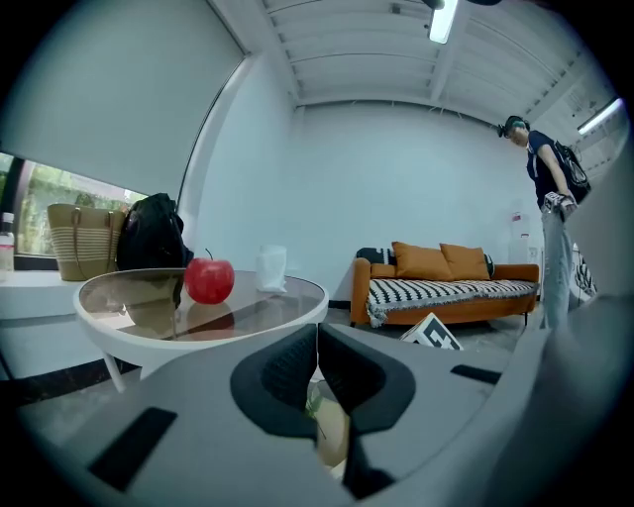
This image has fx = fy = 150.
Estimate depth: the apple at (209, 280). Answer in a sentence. Along the camera's viewing axis, the apple at (209, 280) is 190mm out.
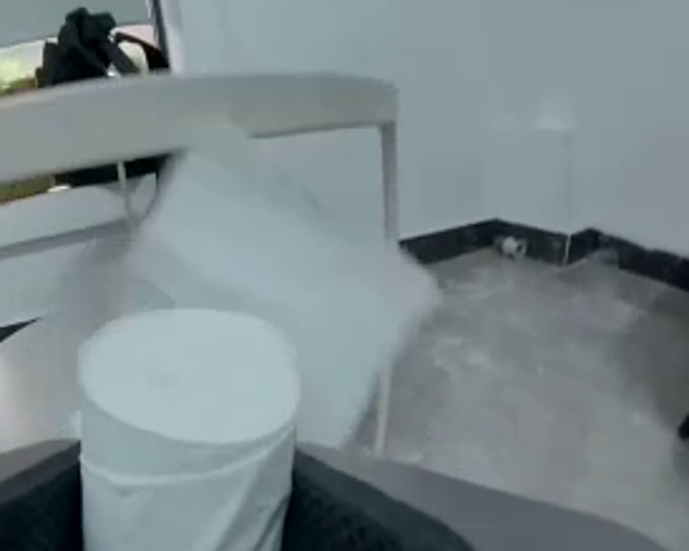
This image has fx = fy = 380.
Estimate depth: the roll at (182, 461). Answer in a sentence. Along the camera's viewing axis, the roll at (182, 461) is 72mm out.
